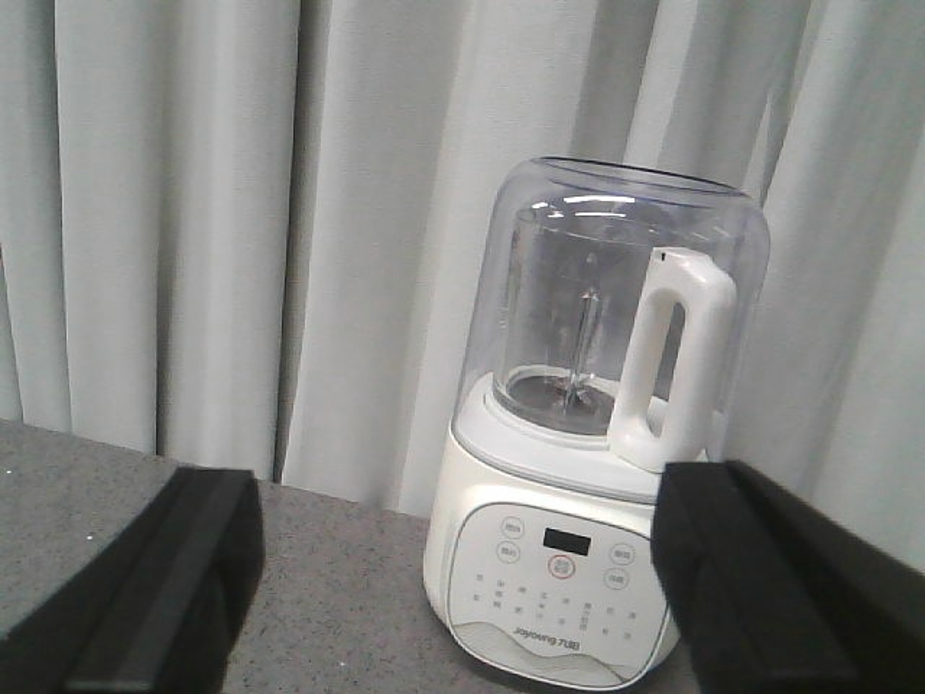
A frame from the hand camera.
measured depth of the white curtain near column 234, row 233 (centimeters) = 65.0
